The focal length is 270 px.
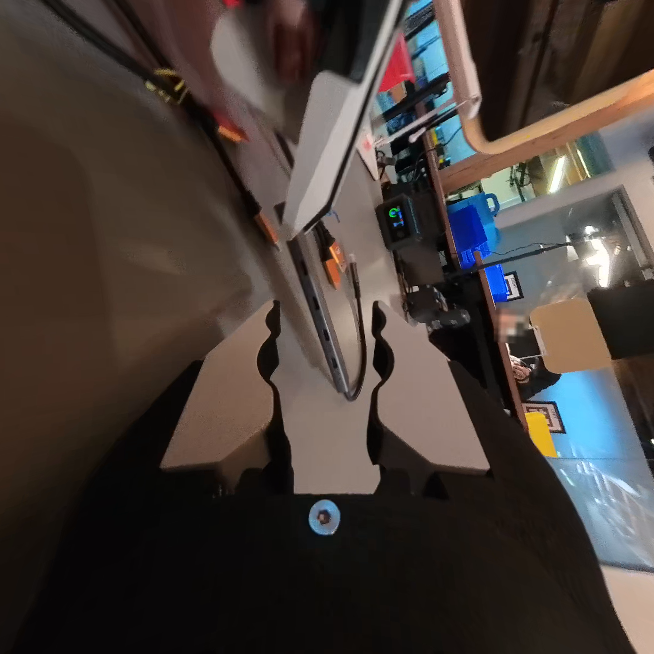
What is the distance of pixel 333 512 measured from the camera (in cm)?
5.2

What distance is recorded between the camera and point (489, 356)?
148.7cm

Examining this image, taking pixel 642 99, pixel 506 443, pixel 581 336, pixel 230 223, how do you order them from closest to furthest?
pixel 506 443 → pixel 230 223 → pixel 581 336 → pixel 642 99

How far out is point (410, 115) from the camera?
2.226m

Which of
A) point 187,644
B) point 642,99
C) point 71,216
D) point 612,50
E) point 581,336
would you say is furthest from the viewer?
point 642,99

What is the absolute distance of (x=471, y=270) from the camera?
1495mm

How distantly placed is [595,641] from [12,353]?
132mm

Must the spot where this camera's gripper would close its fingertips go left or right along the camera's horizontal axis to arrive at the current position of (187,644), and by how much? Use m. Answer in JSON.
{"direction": "left", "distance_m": 0.019}

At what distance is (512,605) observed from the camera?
4.0 centimetres

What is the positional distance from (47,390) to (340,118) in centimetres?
12.5

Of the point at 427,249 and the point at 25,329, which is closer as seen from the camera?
the point at 25,329

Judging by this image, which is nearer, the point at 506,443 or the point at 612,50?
the point at 506,443

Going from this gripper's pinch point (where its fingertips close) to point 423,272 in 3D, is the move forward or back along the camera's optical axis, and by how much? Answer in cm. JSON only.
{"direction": "forward", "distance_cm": 41.1}

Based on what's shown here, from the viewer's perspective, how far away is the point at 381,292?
14.74 inches

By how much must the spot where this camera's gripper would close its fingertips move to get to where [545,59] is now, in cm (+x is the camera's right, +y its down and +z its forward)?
(29.5, -34.8, 21.8)

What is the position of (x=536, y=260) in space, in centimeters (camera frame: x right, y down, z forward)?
(252.3, -80.6, 330.3)

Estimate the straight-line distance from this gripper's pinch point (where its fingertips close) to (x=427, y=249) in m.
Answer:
0.483

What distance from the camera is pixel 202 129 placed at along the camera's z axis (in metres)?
0.151

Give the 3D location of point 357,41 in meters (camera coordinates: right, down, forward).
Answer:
(0.009, -0.086, 0.083)

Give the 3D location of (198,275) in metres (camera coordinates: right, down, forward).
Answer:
(-0.060, -0.024, 0.128)

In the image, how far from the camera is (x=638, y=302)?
1.135m

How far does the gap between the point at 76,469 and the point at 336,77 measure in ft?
0.470

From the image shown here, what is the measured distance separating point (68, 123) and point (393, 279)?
40.8cm

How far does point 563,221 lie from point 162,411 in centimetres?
447.1

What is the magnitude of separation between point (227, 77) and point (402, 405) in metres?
0.131

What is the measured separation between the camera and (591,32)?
0.358 meters

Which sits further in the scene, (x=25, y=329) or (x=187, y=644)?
(x=25, y=329)
